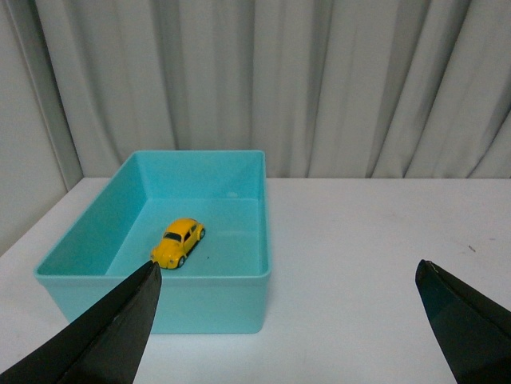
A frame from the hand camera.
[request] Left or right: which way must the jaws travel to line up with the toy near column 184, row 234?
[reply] Left
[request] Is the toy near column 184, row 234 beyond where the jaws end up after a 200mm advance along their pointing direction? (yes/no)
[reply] Yes
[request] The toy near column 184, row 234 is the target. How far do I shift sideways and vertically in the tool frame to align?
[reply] 110mm left, 204mm down
